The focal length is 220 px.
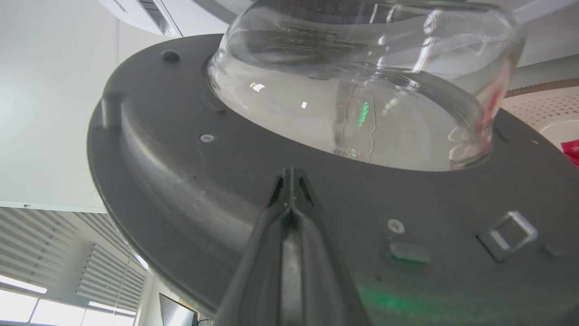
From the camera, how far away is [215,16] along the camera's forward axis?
36.6 cm

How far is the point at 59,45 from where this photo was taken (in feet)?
2.819

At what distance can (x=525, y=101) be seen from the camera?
364 mm

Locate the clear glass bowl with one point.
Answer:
(353, 99)

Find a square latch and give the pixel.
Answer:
(509,235)

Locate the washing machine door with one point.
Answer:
(181, 181)

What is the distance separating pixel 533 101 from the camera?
0.355m

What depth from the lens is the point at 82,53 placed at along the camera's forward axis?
0.882 metres

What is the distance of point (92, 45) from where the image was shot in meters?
0.884
